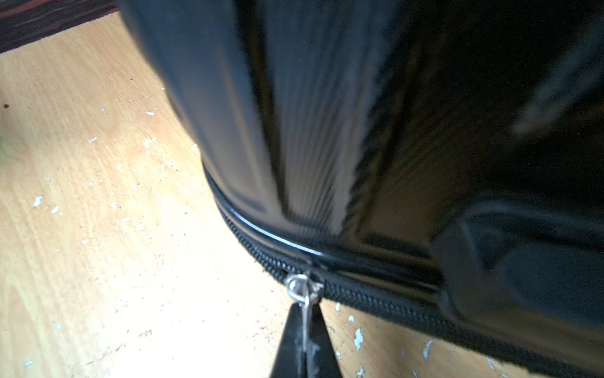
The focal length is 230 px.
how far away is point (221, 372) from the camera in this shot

Roughly 0.151 metres

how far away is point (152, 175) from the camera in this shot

Roughly 0.231 metres

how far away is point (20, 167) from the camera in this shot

Roughly 0.237 metres

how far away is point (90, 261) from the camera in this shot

Roughly 0.188 metres

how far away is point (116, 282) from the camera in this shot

Roughly 0.180 metres

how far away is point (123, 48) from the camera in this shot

Roughly 0.355 metres

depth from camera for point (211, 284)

Roughly 0.179 metres

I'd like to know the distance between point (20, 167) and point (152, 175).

Roughly 0.152 metres

